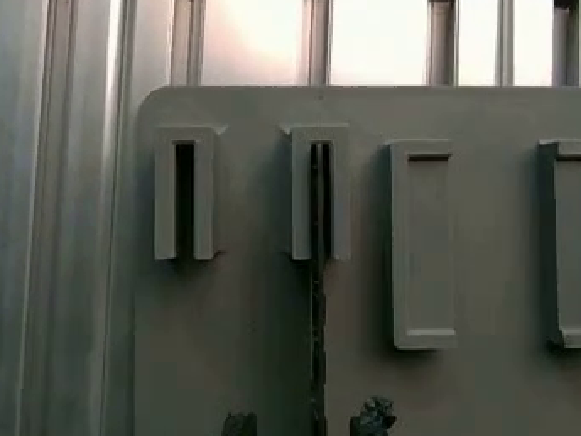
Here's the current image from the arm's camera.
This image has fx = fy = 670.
Distance from the grey fixture at column 495, row 418 to the ram at column 313, row 299, in centimetres?
6.9 cm
how far between point column 475, row 201 and point column 127, row 36
(Unit: centimetres)
11.7 cm
Next, the distance between point column 483, row 81 and point column 573, row 230. (Unit: centimetres)
5.2 cm
Need depth of the grey fixture at column 495, row 418 from the camera. (Unit: centimetres)
20.5 cm
Measure the straight-line distance from point column 336, row 364 to point column 490, row 163. (Unit: centimetres)
7.5 cm
